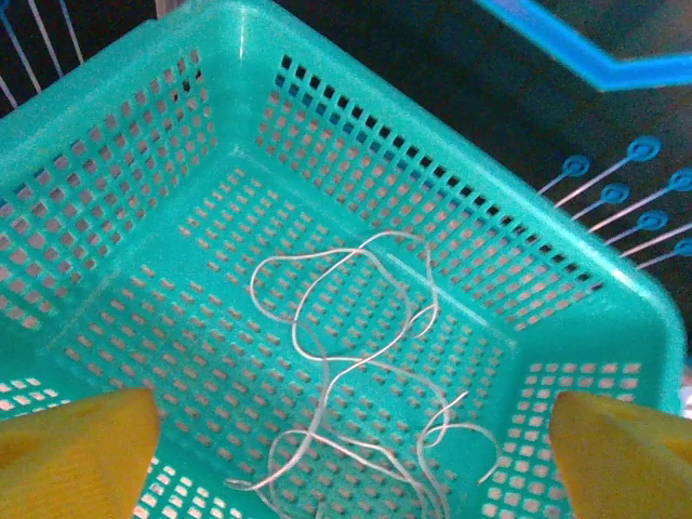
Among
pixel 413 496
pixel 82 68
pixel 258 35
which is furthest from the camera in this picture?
pixel 413 496

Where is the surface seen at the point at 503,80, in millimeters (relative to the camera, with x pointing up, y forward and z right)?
(122, 287, 108)

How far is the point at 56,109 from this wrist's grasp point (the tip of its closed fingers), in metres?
0.19

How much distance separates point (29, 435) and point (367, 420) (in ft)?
0.76

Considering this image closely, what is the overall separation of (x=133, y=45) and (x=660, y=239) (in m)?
0.38

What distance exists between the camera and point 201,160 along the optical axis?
0.29 metres

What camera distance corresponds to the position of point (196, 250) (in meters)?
0.28

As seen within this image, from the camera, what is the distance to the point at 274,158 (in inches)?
12.33

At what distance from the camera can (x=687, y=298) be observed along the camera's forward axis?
358 millimetres

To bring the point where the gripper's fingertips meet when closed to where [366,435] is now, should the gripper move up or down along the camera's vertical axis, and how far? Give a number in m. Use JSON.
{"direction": "down", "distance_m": 0.081}

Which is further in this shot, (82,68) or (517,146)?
(517,146)

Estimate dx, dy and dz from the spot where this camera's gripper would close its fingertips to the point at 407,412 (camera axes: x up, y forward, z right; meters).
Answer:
(-0.071, 0.195, 0.041)

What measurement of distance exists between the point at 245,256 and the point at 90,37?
0.626 ft

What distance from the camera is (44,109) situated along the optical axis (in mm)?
182

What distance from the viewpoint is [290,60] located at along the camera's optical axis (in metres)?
0.26

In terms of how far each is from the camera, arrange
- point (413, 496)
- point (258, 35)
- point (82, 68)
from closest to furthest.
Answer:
point (82, 68) < point (258, 35) < point (413, 496)

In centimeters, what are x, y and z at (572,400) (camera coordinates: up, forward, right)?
(-2.9, 8.5, 4.6)

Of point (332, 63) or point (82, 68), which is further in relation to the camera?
point (332, 63)

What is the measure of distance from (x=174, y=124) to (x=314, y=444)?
214 mm

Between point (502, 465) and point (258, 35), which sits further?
point (502, 465)

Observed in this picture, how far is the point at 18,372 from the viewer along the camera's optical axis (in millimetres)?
202

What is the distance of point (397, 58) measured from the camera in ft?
1.01

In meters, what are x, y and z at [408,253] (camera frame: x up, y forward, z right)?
(0.004, 0.322, 0.048)

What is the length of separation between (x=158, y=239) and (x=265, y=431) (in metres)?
0.14

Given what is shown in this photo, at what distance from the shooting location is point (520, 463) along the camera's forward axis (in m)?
0.27

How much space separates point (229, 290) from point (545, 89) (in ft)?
0.82

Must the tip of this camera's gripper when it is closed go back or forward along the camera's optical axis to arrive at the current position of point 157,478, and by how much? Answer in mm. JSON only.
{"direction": "forward", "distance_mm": 103}
